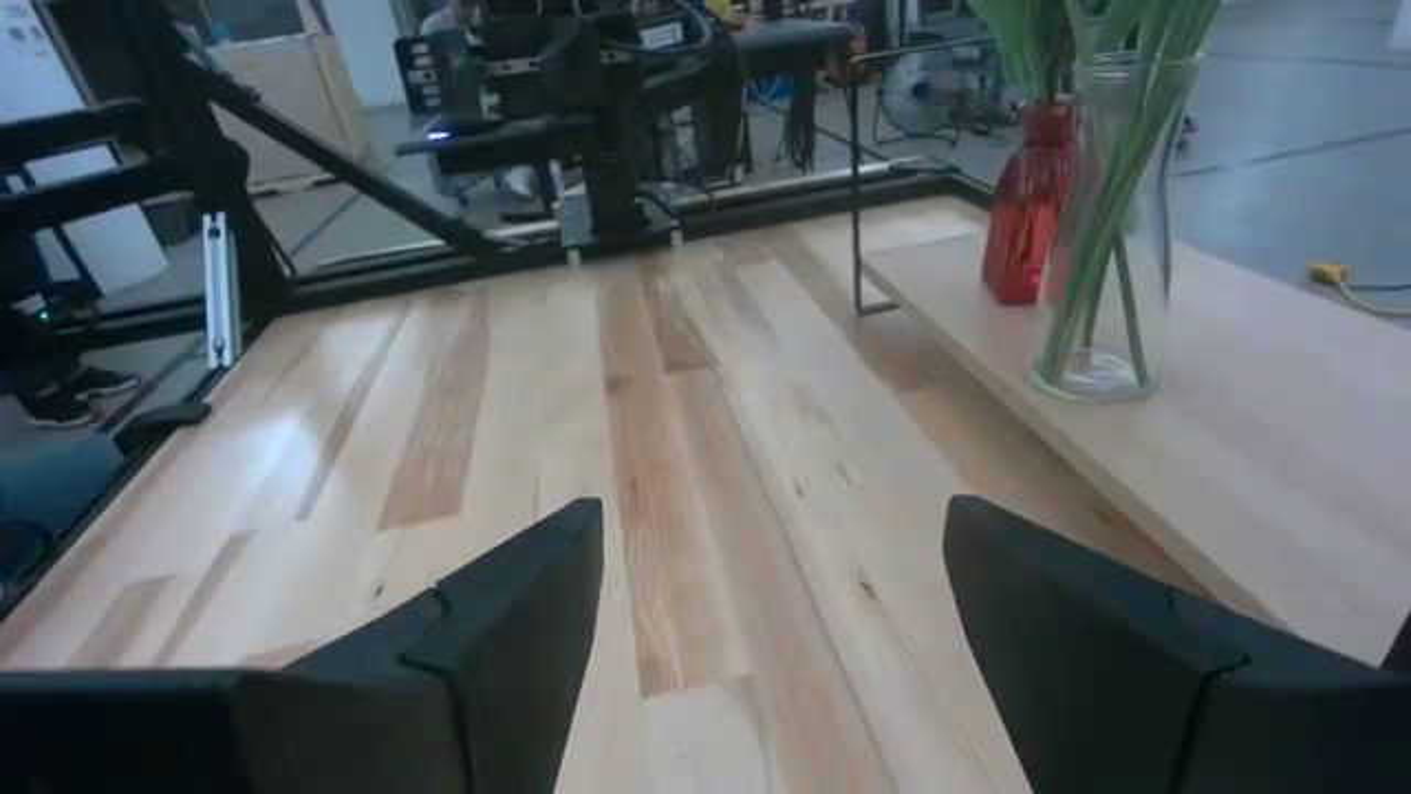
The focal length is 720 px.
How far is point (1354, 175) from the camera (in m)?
3.027
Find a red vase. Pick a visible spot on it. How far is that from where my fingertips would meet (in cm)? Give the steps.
Where the fingertips would meet: at (777, 522), depth ≈ 10.9 cm
Red vase: at (1030, 195), depth ≈ 40.5 cm
Ahead = object depth - fingertip depth = 40.5 - 10.9 = 29.6 cm
Right of the fingertips ≈ 17.3 cm
Down from the fingertips ≈ -13.5 cm
Distance = √(ahead² + right² + down²) = √(29.6² + 17.3² + (-13.5)²) = 36.8 cm
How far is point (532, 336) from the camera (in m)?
0.595
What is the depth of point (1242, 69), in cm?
466.2
